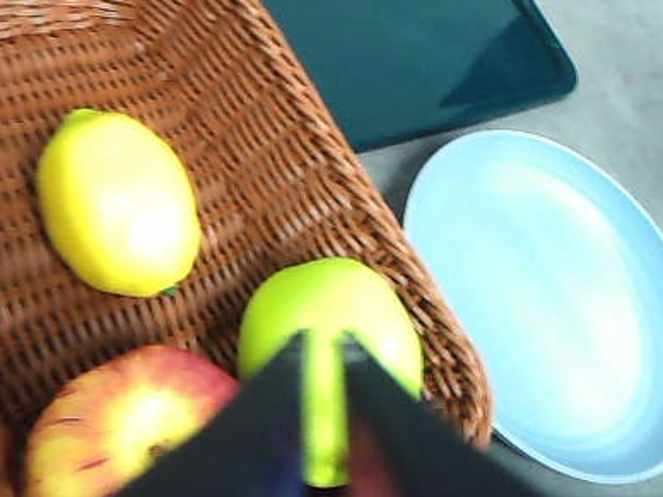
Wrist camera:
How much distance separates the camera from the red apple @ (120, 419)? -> 23.2 centimeters from the camera.
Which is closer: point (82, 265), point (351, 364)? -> Point (351, 364) is nearer the lens.
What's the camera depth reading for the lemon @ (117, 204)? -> 27.9 centimeters, roughly.
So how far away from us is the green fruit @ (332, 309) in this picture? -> That's 28.3 centimeters.
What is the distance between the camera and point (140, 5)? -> Depth: 37.6 centimeters.
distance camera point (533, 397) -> 40.5 centimeters from the camera.
